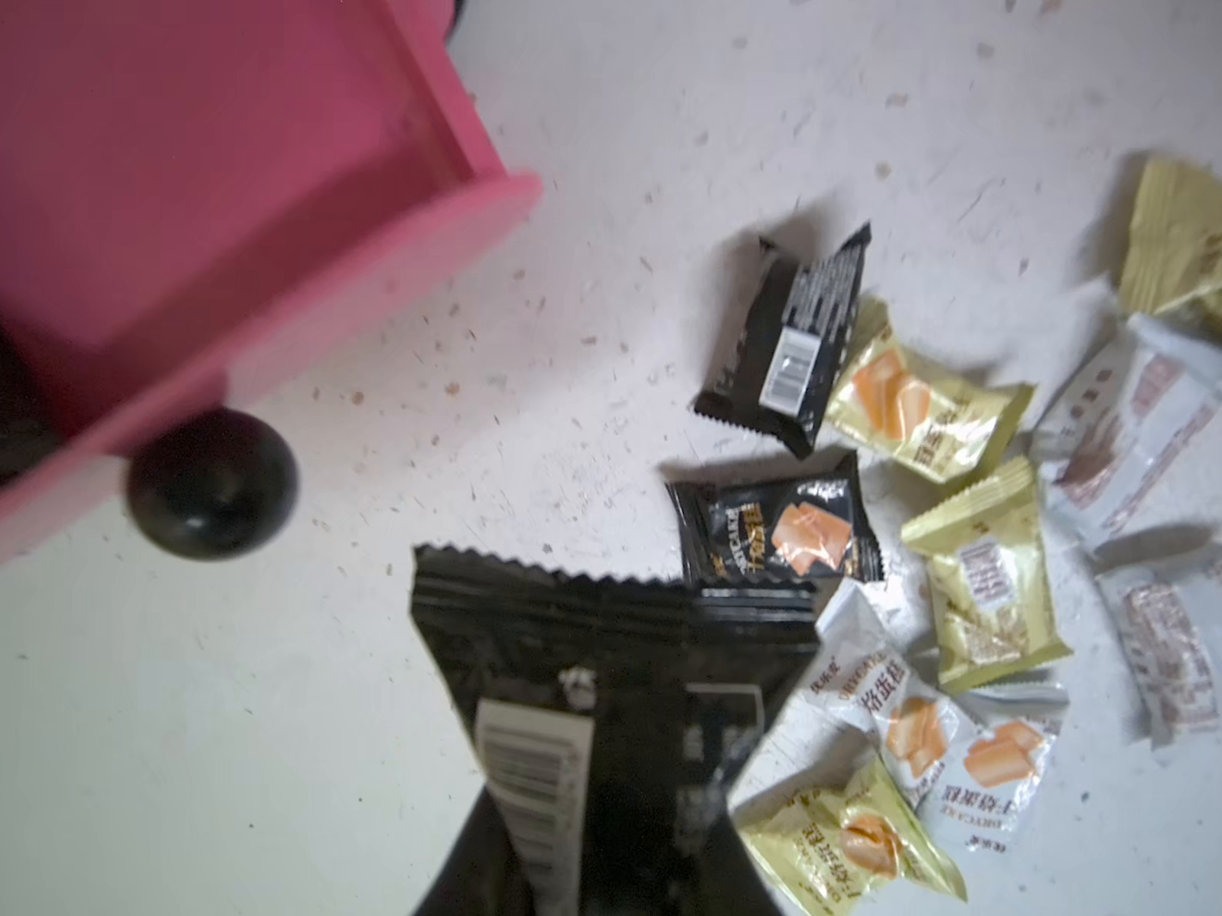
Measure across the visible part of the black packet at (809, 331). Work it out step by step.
Actual size: about 3.7 cm
Edge pixels: (750, 307), (846, 346)
Apparent size = sqrt((846 - 750)^2 + (346 - 307)^2) = 104 px
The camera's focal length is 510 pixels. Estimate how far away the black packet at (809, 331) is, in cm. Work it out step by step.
Distance = focal length * actual size / apparent size = 510 * 3.7 / 104 = 18.1 cm
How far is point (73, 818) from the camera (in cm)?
28.6
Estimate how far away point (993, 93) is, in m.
0.195
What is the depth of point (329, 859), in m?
0.273
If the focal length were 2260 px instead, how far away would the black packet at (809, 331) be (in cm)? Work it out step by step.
Distance = focal length * actual size / apparent size = 2260 * 3.7 / 104 = 80.4 cm
